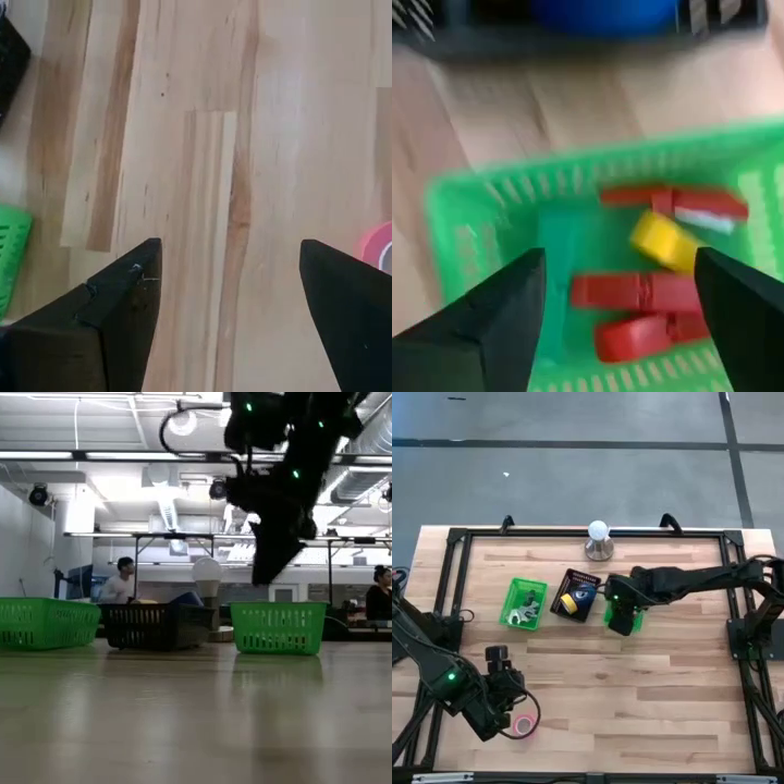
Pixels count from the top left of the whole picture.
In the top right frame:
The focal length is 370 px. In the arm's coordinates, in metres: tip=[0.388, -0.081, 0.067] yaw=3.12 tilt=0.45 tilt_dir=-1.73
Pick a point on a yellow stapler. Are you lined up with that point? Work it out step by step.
Yellow stapler: pixel (663, 241)
Going straight down, the gripper lands at: (604, 248)
Gap right in the picture ≈ 0.027 m
Gap up in the picture ≈ 0.004 m
Picture right, in the arm's axes = (cos(yaw), sin(yaw)) = (cos(3.12), sin(3.12)) = (-1.000, 0.022)
Picture up, in the arm's axes = (-sin(yaw), cos(yaw)) = (-0.022, -1.000)
Move = gap right × picture right + gap up × picture up = 0.027 × (-1.000, 0.022) + 0.004 × (-0.022, -1.000) = (-0.027, -0.003) m
Goal = tip + move = (0.388, -0.081) + (-0.027, -0.003) = (0.361, -0.084) m
Length of the move = √((-0.027)² + (-0.003)²) = 0.027 m
Lined up (within 0.02 m)? 0.027 ≥ 0.02, so no
